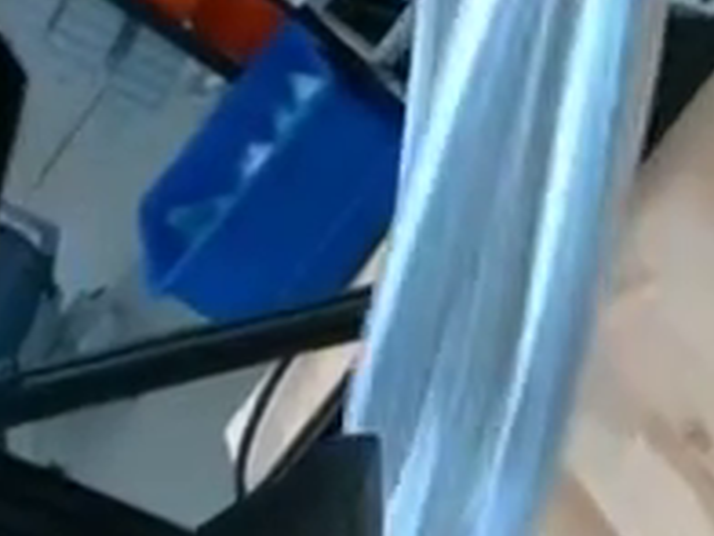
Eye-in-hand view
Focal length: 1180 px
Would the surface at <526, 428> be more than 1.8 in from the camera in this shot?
yes
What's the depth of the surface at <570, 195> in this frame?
About 4.0 in.
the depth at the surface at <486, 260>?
The surface at <486, 260> sits about 4.3 in away.
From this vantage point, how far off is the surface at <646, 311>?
Looks like 21.3 in.
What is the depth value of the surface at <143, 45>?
Approximately 110.3 in.
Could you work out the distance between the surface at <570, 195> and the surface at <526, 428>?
Looks like 1.0 in.
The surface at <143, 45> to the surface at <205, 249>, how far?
I'd say 29.2 in.
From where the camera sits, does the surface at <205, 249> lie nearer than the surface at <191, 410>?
yes
